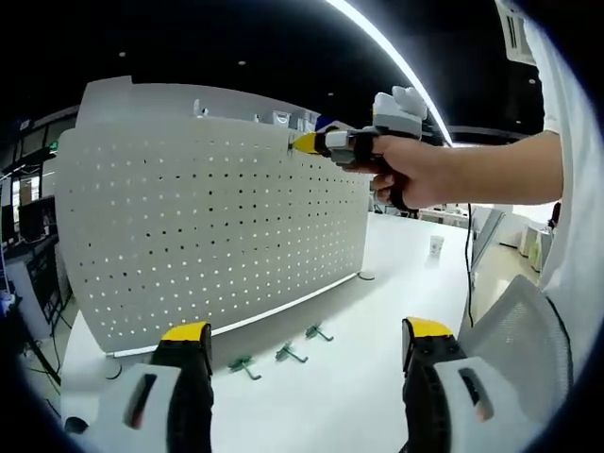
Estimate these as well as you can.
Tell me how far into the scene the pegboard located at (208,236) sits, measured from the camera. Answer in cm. approx. 28.4 cm
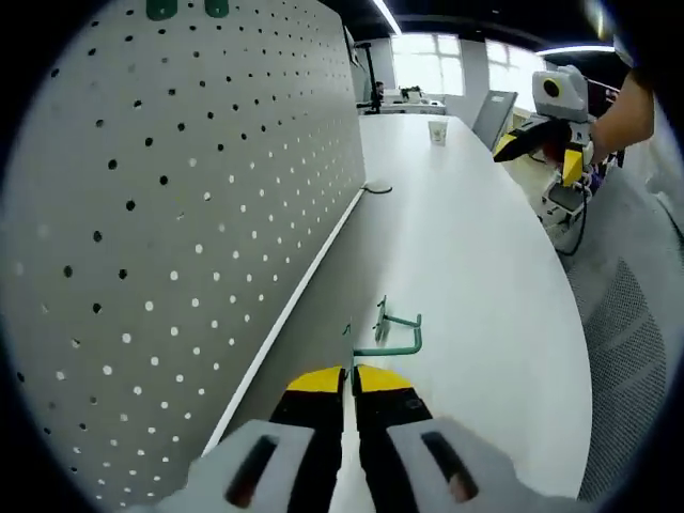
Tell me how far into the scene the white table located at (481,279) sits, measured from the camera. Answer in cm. approx. 23.3 cm
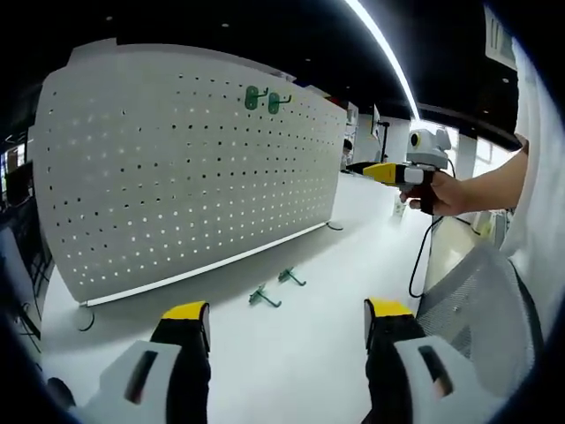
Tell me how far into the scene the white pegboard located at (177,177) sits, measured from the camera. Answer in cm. approx. 23.7 cm
